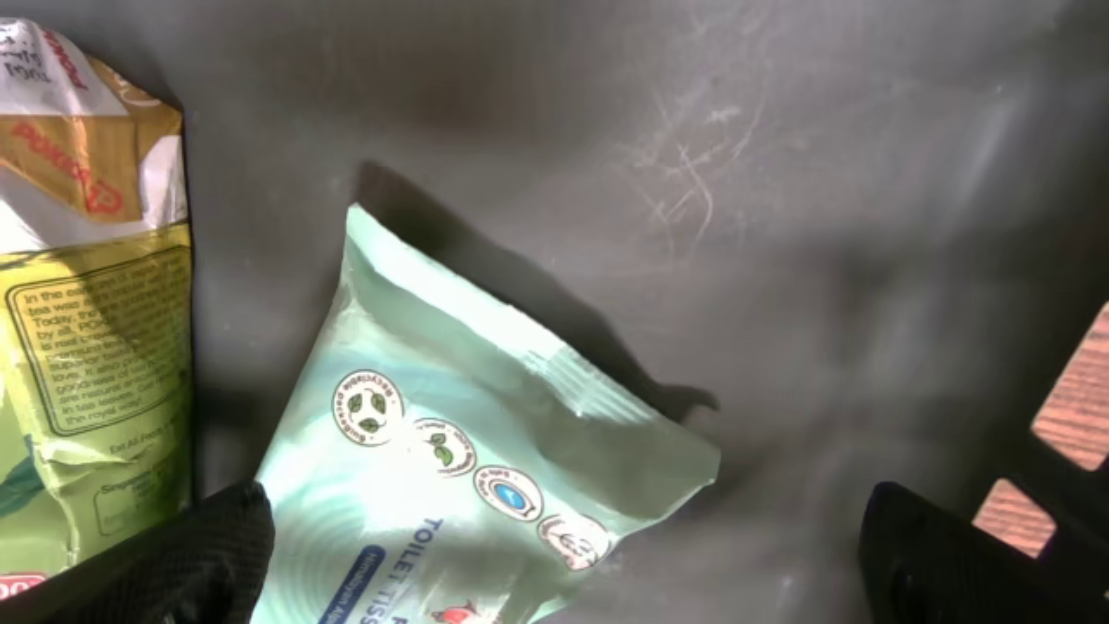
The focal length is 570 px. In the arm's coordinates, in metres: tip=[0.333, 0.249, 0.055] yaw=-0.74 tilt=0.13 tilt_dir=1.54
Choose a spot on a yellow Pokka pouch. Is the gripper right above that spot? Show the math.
Yellow Pokka pouch: at (94, 210)
Spot straight below the gripper: (558, 466)
Gap right in the picture ≈ -0.084 m
Gap up in the picture ≈ 0.046 m
Picture right, in the arm's axes = (cos(yaw), sin(yaw)) = (cos(-0.74), sin(-0.74)) = (0.738, -0.674)
Picture up, in the arm's axes = (-sin(yaw), cos(yaw)) = (0.674, 0.738)
Move = gap right × picture right + gap up × picture up = -0.084 × (0.738, -0.674) + 0.046 × (0.674, 0.738) = (-0.031, 0.091) m
Goal = tip + move = (0.333, 0.249) + (-0.031, 0.091) = (0.302, 0.340) m
Length of the move = √((-0.031)² + 0.091²) = 0.096 m
Lined up (within 0.02 m)? 0.096 ≥ 0.02, so no
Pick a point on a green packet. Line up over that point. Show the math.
Green packet: at (472, 465)
Spot straight below the gripper: (558, 466)
Gap right in the picture ≈ -0.017 m
Gap up in the picture ≈ -0.001 m
Picture right, in the arm's axes = (cos(yaw), sin(yaw)) = (cos(-0.74), sin(-0.74)) = (0.738, -0.674)
Picture up, in the arm's axes = (-sin(yaw), cos(yaw)) = (0.674, 0.738)
Move = gap right × picture right + gap up × picture up = -0.017 × (0.738, -0.674) + (-0.001) × (0.674, 0.738) = (-0.013, 0.011) m
Goal = tip + move = (0.333, 0.249) + (-0.013, 0.011) = (0.320, 0.260) m
Length of the move = √((-0.013)² + 0.011²) = 0.017 m
Already lined up (within 0.02 m)? 0.017 < 0.02, so yes
